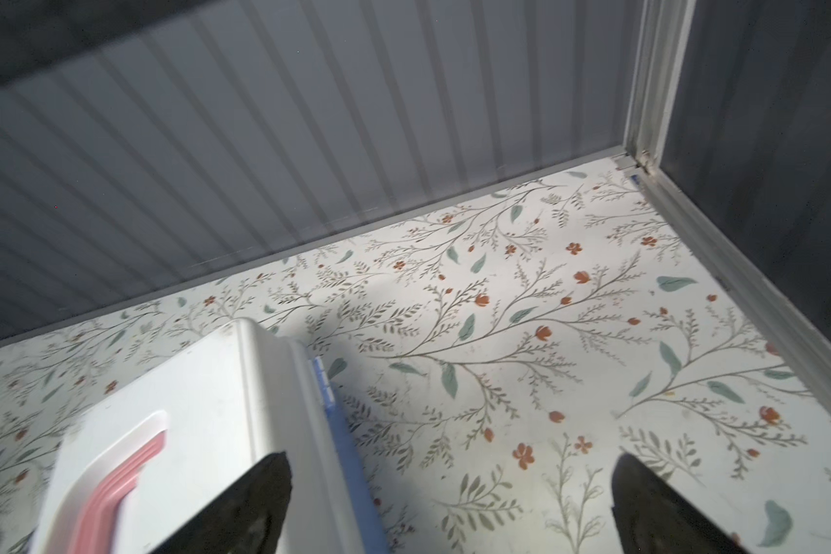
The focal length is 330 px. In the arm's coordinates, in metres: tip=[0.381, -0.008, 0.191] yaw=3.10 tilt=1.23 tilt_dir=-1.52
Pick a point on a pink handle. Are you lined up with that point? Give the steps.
Pink handle: pixel (89, 549)
Going straight down, the gripper lands at: (511, 550)
Gap right in the image ~ -0.209 m
Gap up in the image ~ -0.004 m
Image right, in the arm's axes = (cos(yaw), sin(yaw)) = (cos(3.10), sin(3.10)) = (-0.999, 0.042)
Image up, in the arm's axes = (-sin(yaw), cos(yaw)) = (-0.042, -0.999)
Move = gap right * image right + gap up * image up = -0.209 * (-0.999, 0.042) + (-0.004) * (-0.042, -0.999) = (0.209, -0.005) m
New position = tip + move = (0.381, -0.008) + (0.209, -0.005) = (0.590, -0.013) m
Distance to move = sqrt(0.209**2 + (-0.005)**2) = 0.209 m
Lined up (within 0.02 m)? 0.209 >= 0.02, so no
